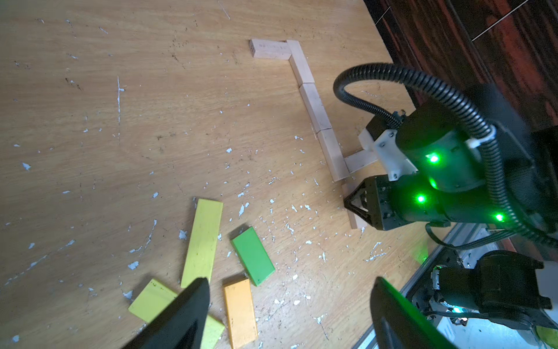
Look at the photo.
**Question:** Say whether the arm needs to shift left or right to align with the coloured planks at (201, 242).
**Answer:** left

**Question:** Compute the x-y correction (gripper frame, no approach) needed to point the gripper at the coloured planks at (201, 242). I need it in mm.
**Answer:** 94 mm left / 74 mm down

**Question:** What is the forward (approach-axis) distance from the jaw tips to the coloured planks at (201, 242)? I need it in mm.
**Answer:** 103 mm

